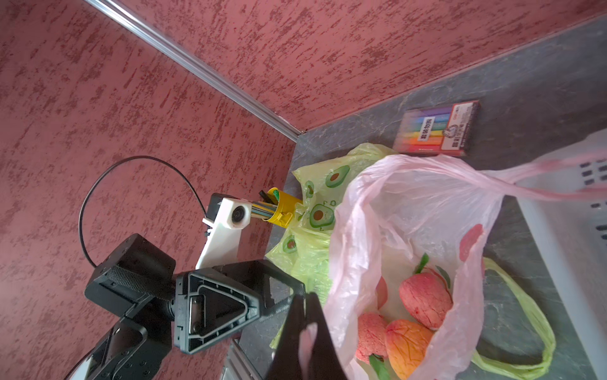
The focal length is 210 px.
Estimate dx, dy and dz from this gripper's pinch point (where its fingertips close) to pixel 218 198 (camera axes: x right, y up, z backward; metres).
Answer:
(-0.096, 0.037, -0.157)

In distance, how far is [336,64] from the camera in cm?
52.5

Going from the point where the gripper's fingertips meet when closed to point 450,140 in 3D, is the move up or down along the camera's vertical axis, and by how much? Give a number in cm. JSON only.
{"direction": "up", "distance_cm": 12.6}

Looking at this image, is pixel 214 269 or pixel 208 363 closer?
pixel 214 269

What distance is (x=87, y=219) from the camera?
0.510 m

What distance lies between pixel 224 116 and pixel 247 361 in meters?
0.705

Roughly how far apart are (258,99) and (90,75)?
43.9 centimetres

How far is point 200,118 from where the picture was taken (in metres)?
0.676

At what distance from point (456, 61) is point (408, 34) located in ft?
0.396

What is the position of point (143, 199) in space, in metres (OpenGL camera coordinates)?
(-0.425, -0.035, -0.579)

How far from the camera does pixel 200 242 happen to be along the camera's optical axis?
2.175 ft

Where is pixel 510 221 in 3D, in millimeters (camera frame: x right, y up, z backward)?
(294, -46, -296)

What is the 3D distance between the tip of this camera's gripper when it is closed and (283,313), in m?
0.547

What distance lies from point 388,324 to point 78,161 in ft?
2.412

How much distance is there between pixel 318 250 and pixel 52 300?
0.601 m

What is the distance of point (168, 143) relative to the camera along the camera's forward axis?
0.618 metres

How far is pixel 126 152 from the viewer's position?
1.837ft

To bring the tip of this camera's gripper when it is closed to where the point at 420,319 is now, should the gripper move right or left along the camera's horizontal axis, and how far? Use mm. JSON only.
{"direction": "right", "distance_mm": 165}

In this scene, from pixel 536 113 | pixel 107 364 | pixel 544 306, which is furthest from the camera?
pixel 536 113

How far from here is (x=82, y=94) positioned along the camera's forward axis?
1.682ft

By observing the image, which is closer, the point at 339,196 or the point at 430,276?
the point at 430,276

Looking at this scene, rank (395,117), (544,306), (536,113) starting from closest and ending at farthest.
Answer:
(544,306), (536,113), (395,117)

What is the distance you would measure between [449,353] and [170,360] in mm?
716

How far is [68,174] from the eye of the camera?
0.493 meters

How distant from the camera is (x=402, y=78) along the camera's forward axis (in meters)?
0.509

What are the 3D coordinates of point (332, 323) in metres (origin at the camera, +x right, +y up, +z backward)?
(0.032, -0.125, -0.208)
